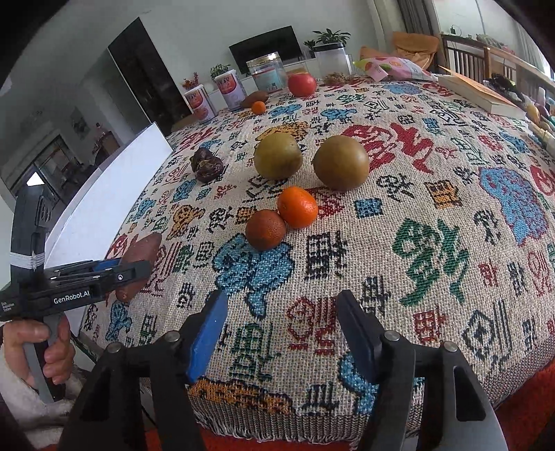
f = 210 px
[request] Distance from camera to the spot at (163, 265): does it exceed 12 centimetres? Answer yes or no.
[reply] Yes.
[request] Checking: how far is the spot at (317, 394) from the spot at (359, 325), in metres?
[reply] 0.054 metres.
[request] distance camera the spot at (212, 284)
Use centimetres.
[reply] 16.5 centimetres.
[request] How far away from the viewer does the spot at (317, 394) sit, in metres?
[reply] 0.094 metres.
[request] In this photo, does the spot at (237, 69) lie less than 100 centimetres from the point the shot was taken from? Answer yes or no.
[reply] No.
